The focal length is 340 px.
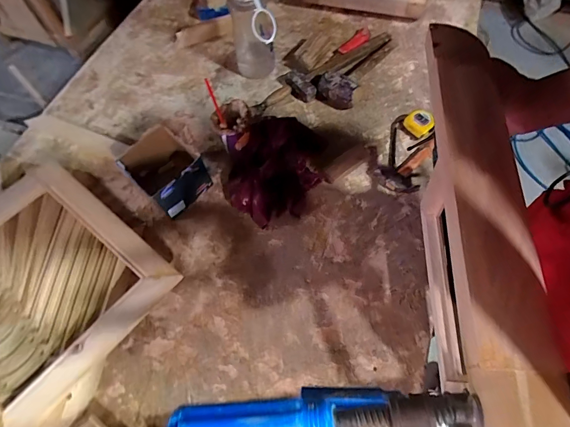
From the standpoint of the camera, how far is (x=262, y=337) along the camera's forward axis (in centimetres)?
66.9

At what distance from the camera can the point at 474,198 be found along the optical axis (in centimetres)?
25.6

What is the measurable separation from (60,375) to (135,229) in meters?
0.268

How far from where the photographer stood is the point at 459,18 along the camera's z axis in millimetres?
1023

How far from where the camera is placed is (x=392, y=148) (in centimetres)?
84.6

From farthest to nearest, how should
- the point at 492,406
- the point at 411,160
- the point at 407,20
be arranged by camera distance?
the point at 407,20 > the point at 411,160 > the point at 492,406

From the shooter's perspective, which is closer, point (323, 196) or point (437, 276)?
point (437, 276)

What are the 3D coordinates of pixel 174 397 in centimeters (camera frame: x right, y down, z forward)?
(-19.5, 32.6, 62.3)

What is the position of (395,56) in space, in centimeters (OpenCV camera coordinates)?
(32.4, -46.0, 98.4)

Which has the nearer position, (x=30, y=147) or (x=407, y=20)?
(x=30, y=147)

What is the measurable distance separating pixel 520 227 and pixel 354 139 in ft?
2.135

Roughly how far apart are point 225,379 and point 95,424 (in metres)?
0.210

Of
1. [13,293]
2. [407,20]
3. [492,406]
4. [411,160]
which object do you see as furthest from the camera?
[407,20]

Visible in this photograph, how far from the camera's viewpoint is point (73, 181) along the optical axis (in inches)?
27.61

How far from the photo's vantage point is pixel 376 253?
733 millimetres

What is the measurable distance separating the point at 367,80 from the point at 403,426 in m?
0.914

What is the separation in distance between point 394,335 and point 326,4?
1.002 meters

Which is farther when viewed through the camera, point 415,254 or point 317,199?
point 317,199

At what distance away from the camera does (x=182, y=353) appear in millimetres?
656

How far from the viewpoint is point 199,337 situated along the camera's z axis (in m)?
0.671

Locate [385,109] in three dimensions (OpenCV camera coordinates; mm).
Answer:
(274, -281, 915)

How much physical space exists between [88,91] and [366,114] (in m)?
0.772

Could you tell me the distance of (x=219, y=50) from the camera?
3.610 ft
